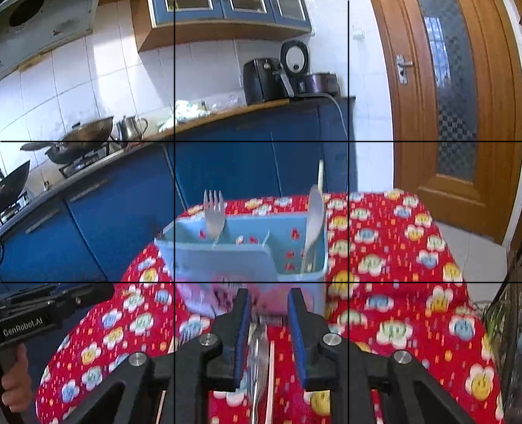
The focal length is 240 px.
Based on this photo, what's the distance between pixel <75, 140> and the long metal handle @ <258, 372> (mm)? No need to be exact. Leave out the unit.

889

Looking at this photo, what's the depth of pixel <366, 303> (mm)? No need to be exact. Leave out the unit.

257

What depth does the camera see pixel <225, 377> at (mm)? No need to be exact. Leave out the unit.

59

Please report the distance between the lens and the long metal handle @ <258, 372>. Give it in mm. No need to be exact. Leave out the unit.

188

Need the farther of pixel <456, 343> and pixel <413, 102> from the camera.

pixel <413, 102>

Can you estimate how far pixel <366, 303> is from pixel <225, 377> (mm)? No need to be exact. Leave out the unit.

253

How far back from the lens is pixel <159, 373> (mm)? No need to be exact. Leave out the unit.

59

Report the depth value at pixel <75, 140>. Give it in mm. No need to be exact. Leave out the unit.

615

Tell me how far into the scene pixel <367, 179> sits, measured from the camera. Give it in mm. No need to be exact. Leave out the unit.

1557

